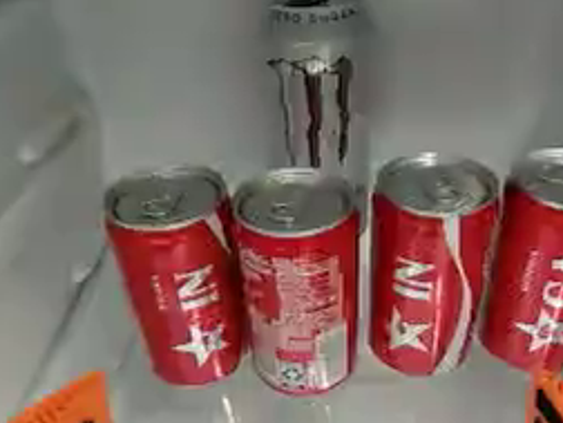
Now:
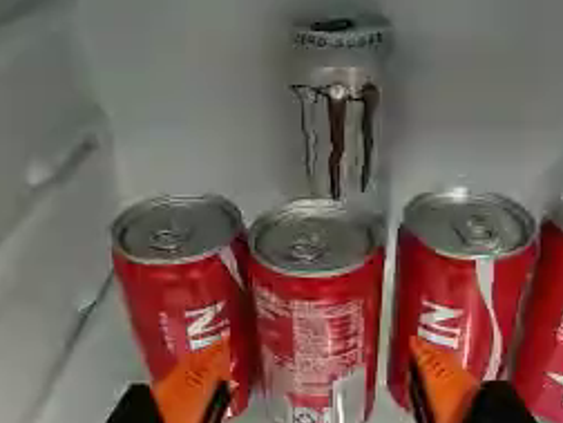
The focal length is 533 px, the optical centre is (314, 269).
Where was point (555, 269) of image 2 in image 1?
[517, 224]
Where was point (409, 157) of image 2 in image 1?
[383, 125]
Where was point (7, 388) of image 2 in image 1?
[11, 354]
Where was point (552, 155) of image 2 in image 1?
[522, 121]
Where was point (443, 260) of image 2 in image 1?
[413, 219]
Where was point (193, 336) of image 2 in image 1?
[184, 299]
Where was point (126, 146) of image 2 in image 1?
[112, 125]
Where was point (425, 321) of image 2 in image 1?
[399, 276]
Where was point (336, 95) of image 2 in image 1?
[312, 69]
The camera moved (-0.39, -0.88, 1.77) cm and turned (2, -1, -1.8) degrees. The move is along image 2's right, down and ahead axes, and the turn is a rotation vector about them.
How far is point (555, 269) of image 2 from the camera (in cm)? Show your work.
Match in image 1: (517, 224)
Lens distortion: small
Without the rotation = (517, 224) rotated by (-2, 1, 1.8) degrees = (528, 249)
Parallax in x = 528 − 555 = -27 px
Pixels from centre = 528 − 314 = 214 px
Depth = (focal length × move right − pixels from centre × move ahead) / parallax = (533 × (-0.39) − 214 × 1.77) / (-27) = (-207.87 − 378.78) / (-27) = -586.65 / (-27) = 21.7 cm
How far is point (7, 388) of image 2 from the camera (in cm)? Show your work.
Match in image 1: (11, 354)
Lens distortion: small
Without the rotation = (11, 354) rotated by (-2, 1, 1.8) degrees = (19, 363)
Parallax in y = 363 − 388 = -25 px
Pixels from centre = 363 − 269 = 94 px
Depth = (focal length × move down − pixels from centre × move ahead) / parallax = (533 × (-0.88) − 94 × 1.77) / (-25) = (-469.04 − 166.38) / (-25) = -635.42 / (-25) = 25.4 cm
